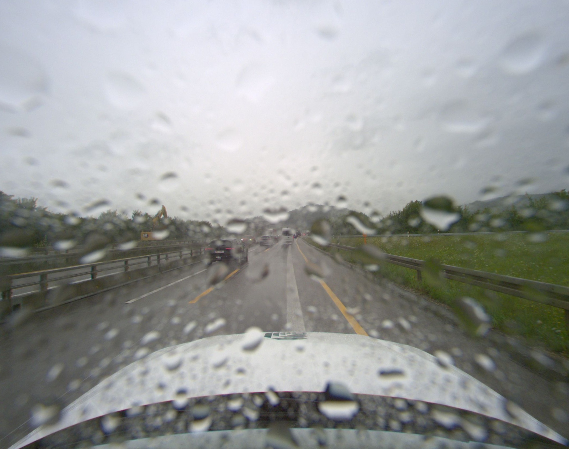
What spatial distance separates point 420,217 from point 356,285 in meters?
49.4

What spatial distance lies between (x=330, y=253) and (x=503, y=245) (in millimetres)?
10722

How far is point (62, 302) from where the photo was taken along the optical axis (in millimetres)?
5808

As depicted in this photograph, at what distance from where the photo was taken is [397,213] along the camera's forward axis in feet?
185

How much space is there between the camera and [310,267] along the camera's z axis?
12.1 m

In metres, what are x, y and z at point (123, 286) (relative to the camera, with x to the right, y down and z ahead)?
(-5.27, 2.01, 8.39)

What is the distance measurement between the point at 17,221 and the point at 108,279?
4222 centimetres

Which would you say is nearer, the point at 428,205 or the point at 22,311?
the point at 22,311

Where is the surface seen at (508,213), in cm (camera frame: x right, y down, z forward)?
(3091, -140, 3631)

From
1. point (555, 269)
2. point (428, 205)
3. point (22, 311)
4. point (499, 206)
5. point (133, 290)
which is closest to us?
point (22, 311)

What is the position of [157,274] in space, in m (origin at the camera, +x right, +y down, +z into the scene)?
(-5.11, 1.98, 10.38)

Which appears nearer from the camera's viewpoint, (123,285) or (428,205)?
(123,285)

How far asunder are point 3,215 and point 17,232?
3365 mm

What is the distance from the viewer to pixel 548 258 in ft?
34.8

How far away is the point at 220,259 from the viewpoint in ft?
42.2

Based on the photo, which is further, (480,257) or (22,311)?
(480,257)

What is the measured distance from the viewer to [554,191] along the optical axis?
34.1 m

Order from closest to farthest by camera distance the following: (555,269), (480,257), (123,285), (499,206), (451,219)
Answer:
(123,285) → (555,269) → (480,257) → (499,206) → (451,219)

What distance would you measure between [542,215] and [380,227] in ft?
107

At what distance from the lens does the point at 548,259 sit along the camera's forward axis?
9.61 metres

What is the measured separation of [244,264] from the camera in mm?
12944

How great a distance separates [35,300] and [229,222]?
8287 mm

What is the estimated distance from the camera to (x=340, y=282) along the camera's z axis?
825 centimetres
